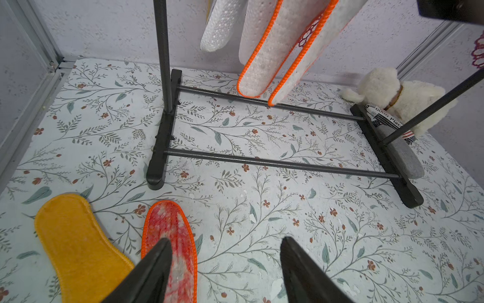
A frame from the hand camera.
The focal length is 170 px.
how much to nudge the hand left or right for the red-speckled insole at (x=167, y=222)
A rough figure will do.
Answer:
Estimate: 99 mm to the left.
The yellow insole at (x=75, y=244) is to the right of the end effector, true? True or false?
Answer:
False
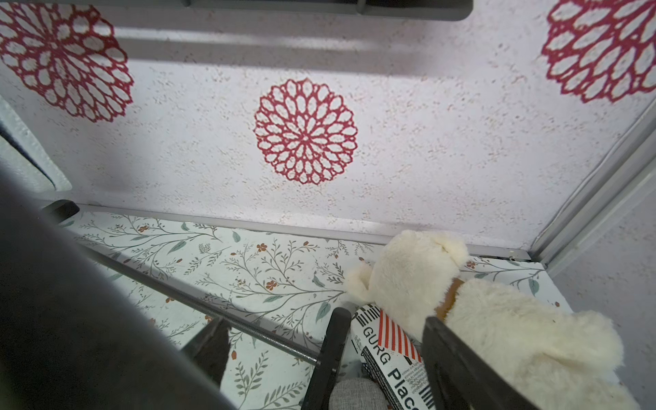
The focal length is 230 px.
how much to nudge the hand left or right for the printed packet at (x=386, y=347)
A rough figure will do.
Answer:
Estimate: 71 mm to the right.
